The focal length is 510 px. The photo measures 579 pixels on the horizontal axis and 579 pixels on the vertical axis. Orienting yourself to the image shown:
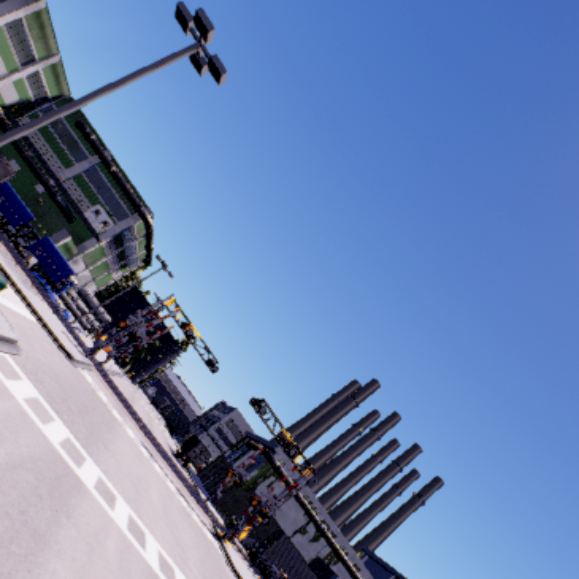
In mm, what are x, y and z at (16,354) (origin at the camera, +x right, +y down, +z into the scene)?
(-8247, 2142, 15806)

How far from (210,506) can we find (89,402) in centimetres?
3077

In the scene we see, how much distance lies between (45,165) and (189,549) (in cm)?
5289

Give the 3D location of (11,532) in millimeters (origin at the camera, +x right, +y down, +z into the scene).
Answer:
(-3809, 3375, 6736)

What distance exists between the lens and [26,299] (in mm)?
28066

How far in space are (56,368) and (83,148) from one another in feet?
166

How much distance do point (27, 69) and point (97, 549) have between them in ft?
196

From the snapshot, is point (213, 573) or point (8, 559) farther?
point (213, 573)

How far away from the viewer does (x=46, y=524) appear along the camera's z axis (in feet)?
26.4

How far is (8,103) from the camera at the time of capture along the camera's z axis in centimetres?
6114

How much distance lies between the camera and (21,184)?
5557 cm

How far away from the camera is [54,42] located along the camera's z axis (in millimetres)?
57244

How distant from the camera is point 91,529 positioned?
393 inches

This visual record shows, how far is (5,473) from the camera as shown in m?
8.10

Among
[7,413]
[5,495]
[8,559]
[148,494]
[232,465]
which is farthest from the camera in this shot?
[232,465]

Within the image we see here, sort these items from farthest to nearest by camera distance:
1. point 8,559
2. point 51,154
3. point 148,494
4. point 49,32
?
1. point 51,154
2. point 49,32
3. point 148,494
4. point 8,559

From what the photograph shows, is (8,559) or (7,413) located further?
(7,413)

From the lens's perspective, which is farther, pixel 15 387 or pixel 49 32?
pixel 49 32

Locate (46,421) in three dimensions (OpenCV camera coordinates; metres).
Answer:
(-6.35, 3.57, 13.31)

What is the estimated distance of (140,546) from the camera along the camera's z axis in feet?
41.4

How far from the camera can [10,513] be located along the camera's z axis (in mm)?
7147

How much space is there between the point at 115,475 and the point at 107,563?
303 inches

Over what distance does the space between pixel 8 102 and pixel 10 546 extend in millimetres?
64636
